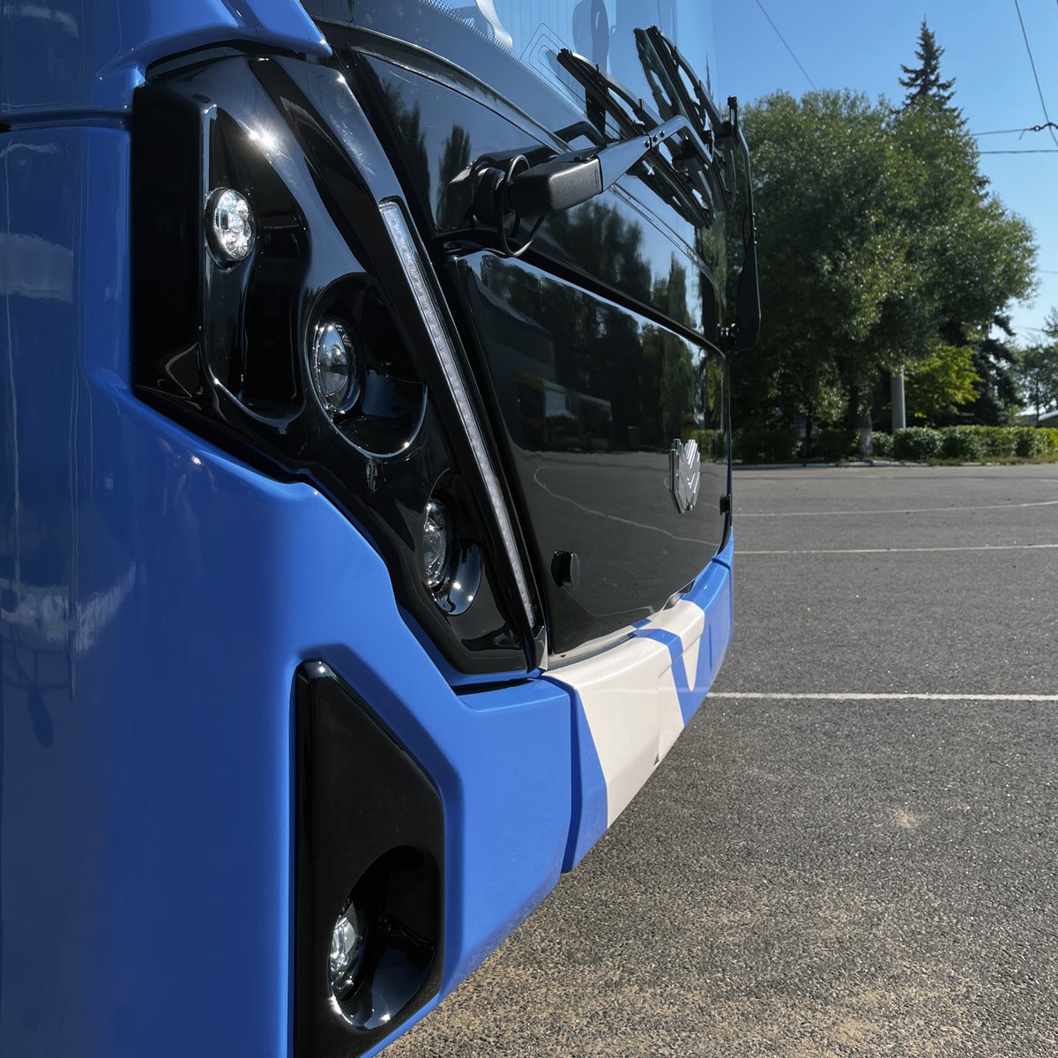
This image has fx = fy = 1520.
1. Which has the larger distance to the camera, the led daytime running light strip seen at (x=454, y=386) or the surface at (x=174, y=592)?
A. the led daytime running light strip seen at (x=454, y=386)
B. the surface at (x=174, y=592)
A
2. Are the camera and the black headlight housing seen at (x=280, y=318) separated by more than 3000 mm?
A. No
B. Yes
A
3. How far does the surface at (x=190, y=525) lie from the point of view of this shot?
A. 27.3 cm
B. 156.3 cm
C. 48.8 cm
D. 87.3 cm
B
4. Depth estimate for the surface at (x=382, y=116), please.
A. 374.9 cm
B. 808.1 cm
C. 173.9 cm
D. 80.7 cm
C
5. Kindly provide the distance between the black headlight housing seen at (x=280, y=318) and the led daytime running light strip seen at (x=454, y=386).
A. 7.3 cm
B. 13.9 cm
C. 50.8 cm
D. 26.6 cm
D
